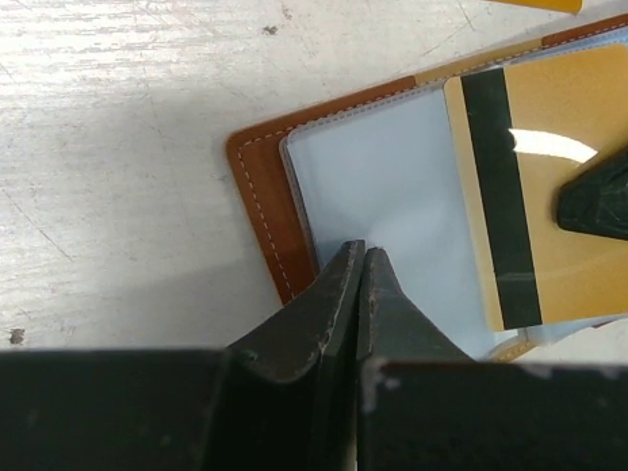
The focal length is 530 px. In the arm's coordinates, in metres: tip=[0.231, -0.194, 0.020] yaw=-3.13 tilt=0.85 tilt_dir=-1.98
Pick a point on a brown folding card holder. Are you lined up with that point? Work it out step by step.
Brown folding card holder: pixel (253, 149)
Spot straight below the gripper: (351, 250)
Error right in the picture ≈ -0.028 m
Error up in the picture ≈ 0.030 m
Picture right, in the arm's axes = (cos(yaw), sin(yaw)) = (cos(-3.13), sin(-3.13)) = (-1.000, -0.012)
Picture up, in the arm's axes = (-sin(yaw), cos(yaw)) = (0.012, -1.000)
Move = error right × picture right + error up × picture up = -0.028 × (-1.000, -0.012) + 0.030 × (0.012, -1.000) = (0.028, -0.030) m
New position = tip + move = (0.231, -0.194) + (0.028, -0.030) = (0.259, -0.224) m
Length of the move = √(0.028² + (-0.030)²) = 0.041 m
Lined up (within 0.02 m)? 0.041 ≥ 0.02, so no
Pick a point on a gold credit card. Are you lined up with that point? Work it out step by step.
Gold credit card: pixel (529, 122)
Spot straight below the gripper: (351, 250)
Error right in the picture ≈ 0.053 m
Error up in the picture ≈ 0.038 m
Picture right, in the arm's axes = (cos(yaw), sin(yaw)) = (cos(-3.13), sin(-3.13)) = (-1.000, -0.012)
Picture up, in the arm's axes = (-sin(yaw), cos(yaw)) = (0.012, -1.000)
Move = error right × picture right + error up × picture up = 0.053 × (-1.000, -0.012) + 0.038 × (0.012, -1.000) = (-0.053, -0.039) m
New position = tip + move = (0.231, -0.194) + (-0.053, -0.039) = (0.178, -0.233) m
Length of the move = √((-0.053)² + (-0.039)²) = 0.066 m
Lined up (within 0.02 m)? 0.066 ≥ 0.02, so no
